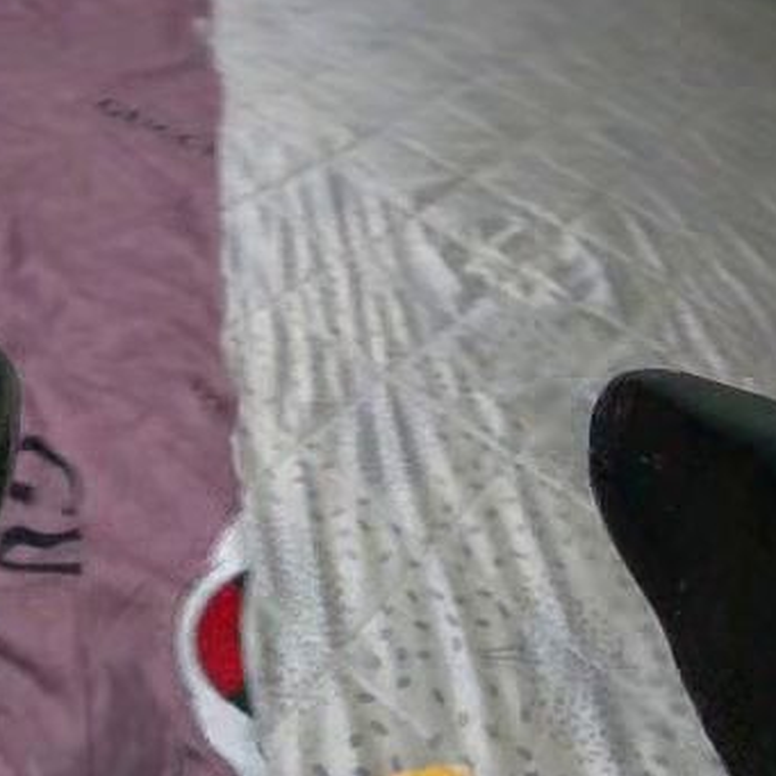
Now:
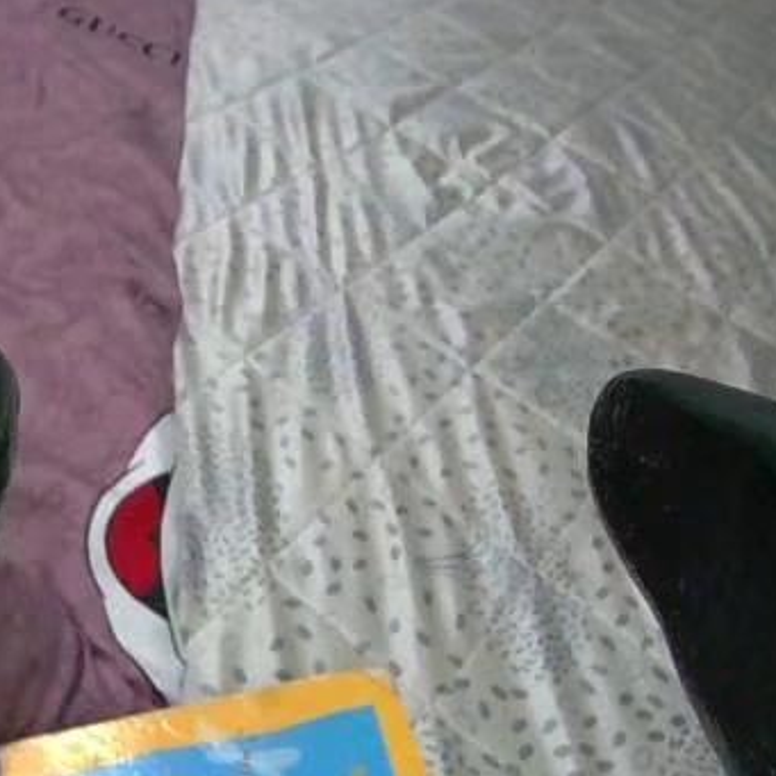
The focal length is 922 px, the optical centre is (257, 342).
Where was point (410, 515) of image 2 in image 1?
[468, 606]
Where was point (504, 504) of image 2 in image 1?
[556, 594]
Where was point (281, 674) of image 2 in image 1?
[360, 771]
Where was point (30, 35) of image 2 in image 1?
[72, 126]
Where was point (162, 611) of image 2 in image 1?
[247, 709]
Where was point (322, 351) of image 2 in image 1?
[370, 441]
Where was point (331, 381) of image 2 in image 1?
[381, 471]
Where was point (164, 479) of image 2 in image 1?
[243, 577]
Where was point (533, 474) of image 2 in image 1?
[581, 564]
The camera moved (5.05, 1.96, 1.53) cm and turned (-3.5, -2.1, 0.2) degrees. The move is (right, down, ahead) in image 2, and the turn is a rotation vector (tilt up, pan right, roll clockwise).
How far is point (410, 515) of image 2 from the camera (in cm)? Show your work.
In image 1: (468, 606)
Lens distortion: small
Corrected for the turn = (468, 606) rotated by (3.5, 2.1, -0.2) degrees = (501, 547)
Shift in x = 501 − 410 = 91 px
Pixels from centre = 501 − 257 = 244 px
Depth = (focal length × move right − pixels from centre × move ahead) / shift = (922 × 5.05 − 244 × 1.53) / 91 = (4656.1 − 373.32) / 91 = 4282.78 / 91 = 47.1 cm
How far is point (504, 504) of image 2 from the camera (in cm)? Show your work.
In image 1: (556, 594)
Lens distortion: small
Corrected for the turn = (556, 594) rotated by (3.5, 2.1, -0.2) degrees = (590, 536)
Shift in x = 590 − 504 = 86 px
Pixels from centre = 590 − 257 = 333 px
Depth = (focal length × move right − pixels from centre × move ahead) / shift = (922 × 5.05 − 333 × 1.53) / 86 = (4656.1 − 509.49) / 86 = 4146.61 / 86 = 48.2 cm
